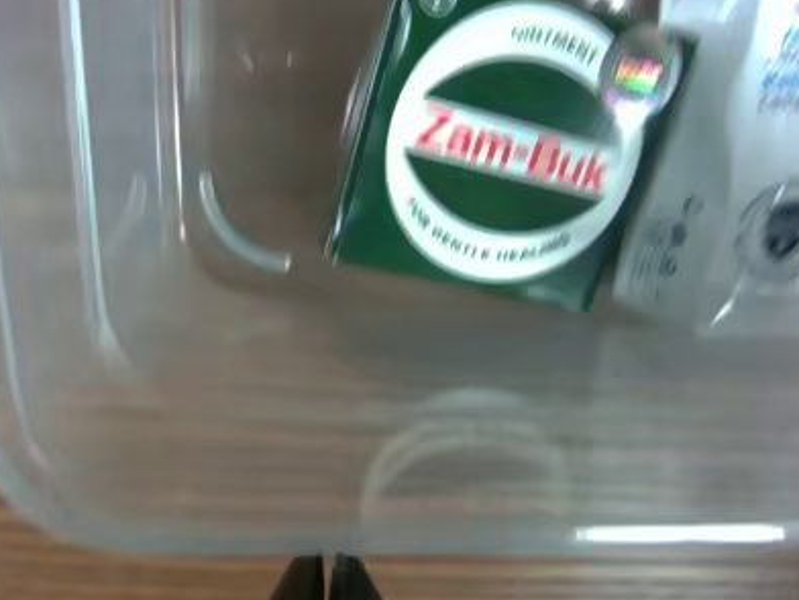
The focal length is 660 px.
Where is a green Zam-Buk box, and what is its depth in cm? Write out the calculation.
Position in the image: (524, 80)
Edges: (360, 104), (654, 164)
Apparent span = sqrt((654 - 360)^2 + (164 - 104)^2) = 300 px
Physical span: about 6.6 cm
Depth = focal length * physical span / apparent span = 660 * 6.6 / 300 = 14.5 cm
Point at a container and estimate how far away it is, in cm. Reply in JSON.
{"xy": [235, 401], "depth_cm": 18.7}
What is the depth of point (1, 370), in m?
0.179
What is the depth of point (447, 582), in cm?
21.4
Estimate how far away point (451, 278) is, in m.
0.150
